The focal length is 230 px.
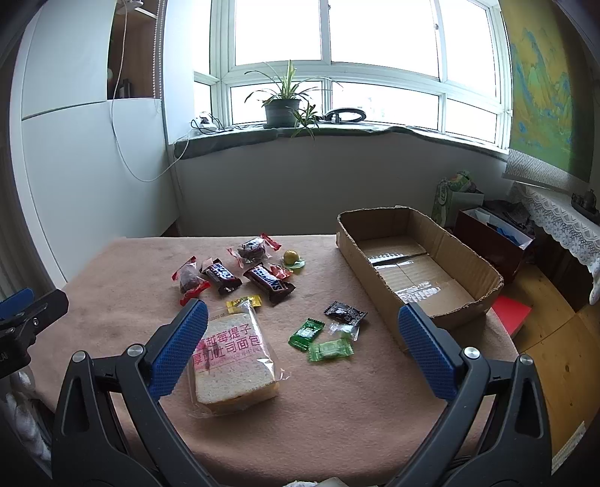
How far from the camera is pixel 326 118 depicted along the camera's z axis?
125.6 cm

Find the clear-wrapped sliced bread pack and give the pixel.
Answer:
[234,359]

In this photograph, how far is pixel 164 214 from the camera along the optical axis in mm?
798

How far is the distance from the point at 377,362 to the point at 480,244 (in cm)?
71.0

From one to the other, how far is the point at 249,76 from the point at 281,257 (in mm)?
1446

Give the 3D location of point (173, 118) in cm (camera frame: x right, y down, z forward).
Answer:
(-53.9, -49.8, 77.5)

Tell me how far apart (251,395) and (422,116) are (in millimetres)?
1869

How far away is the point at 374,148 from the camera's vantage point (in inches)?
31.00

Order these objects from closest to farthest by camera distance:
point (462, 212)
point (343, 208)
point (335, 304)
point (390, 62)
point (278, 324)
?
1. point (278, 324)
2. point (335, 304)
3. point (462, 212)
4. point (343, 208)
5. point (390, 62)

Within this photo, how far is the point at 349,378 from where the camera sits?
0.203 metres

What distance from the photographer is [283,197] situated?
882mm

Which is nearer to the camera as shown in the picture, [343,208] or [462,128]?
[343,208]

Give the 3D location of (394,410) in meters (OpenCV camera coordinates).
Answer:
(0.090, 0.168, 0.164)

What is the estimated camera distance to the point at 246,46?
116.1 cm

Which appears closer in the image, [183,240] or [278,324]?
[278,324]

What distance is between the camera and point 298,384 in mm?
201

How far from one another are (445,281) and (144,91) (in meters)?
1.085

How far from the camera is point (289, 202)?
890mm
